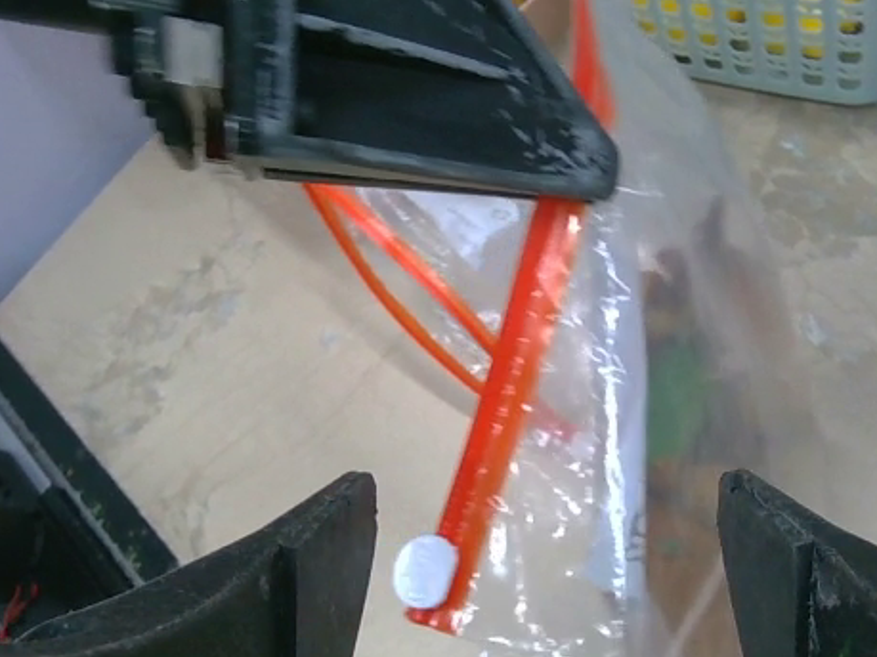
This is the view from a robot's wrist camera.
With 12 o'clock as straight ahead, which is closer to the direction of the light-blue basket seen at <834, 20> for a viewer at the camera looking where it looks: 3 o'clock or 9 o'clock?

3 o'clock

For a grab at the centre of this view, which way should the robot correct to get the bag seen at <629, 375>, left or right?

right

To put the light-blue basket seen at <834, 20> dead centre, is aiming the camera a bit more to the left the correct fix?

no

